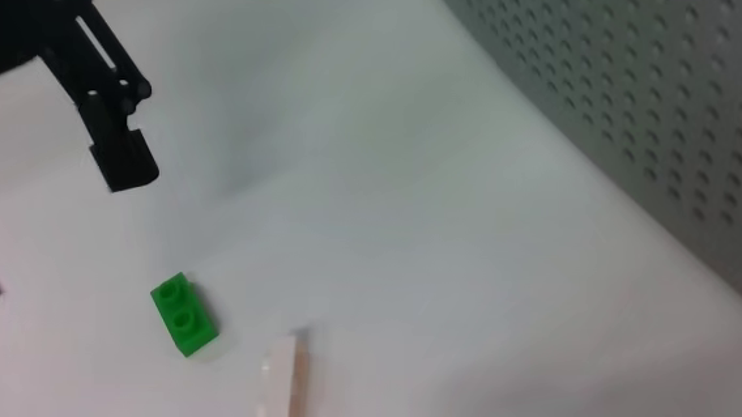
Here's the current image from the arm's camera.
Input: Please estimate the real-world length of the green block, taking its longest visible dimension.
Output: about 1.3 inches
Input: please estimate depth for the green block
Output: about 12.6 inches
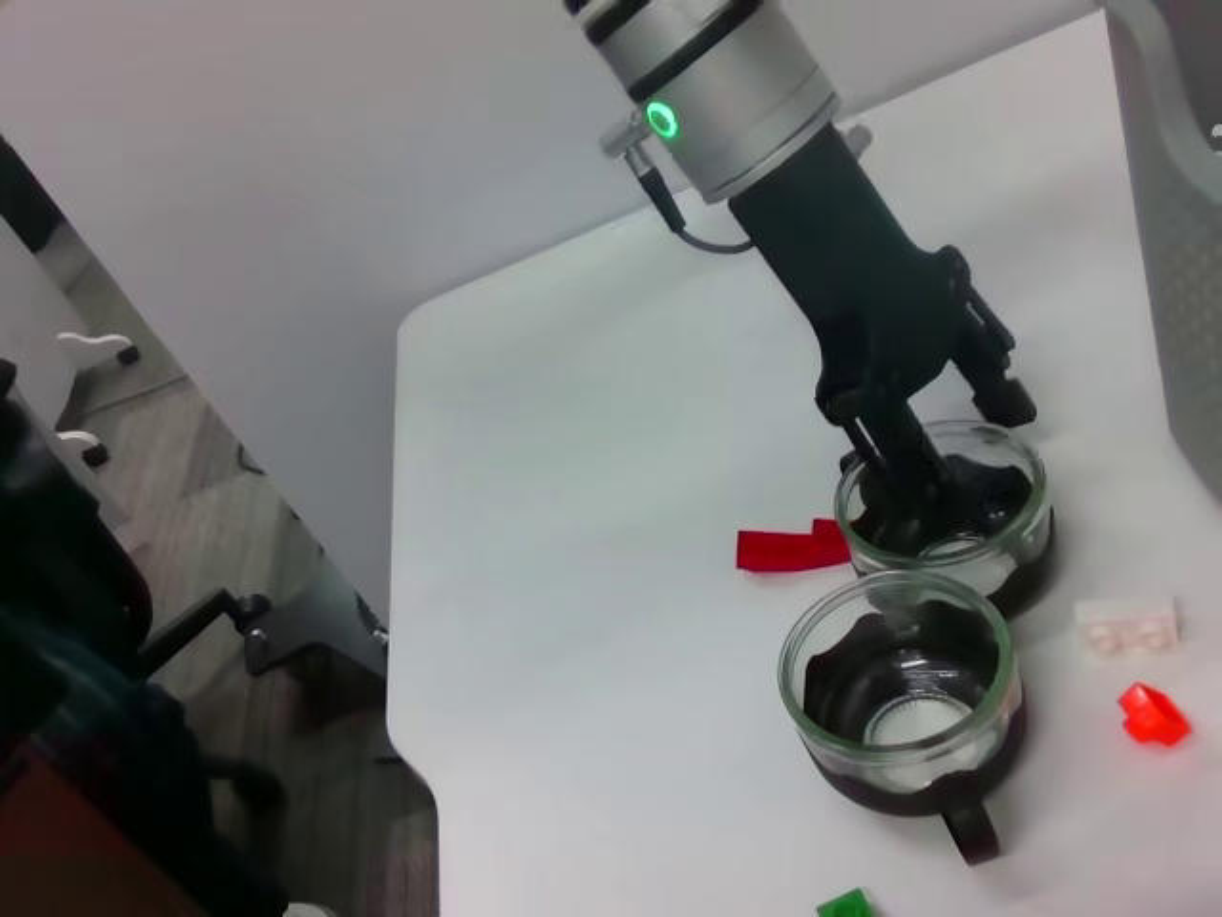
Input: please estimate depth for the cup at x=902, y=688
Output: about 16.4 inches
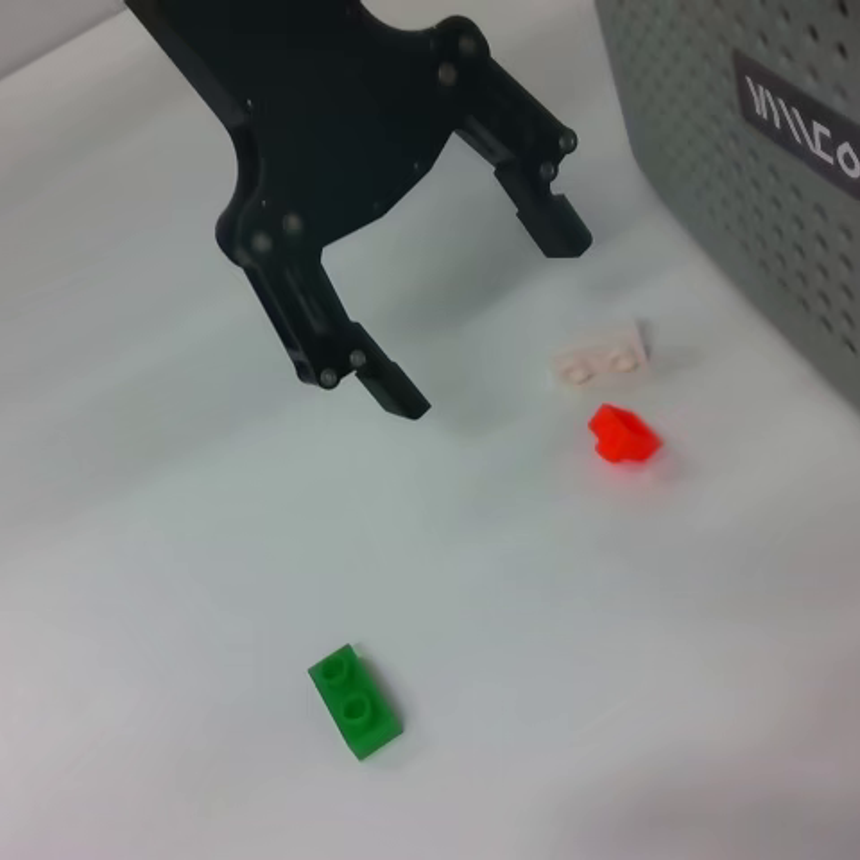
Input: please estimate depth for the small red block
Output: about 13.5 inches
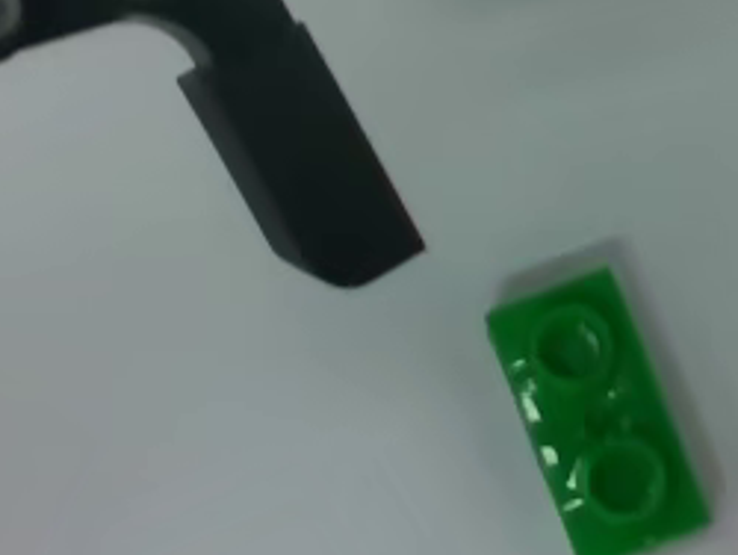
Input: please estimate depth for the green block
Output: about 7.8 inches
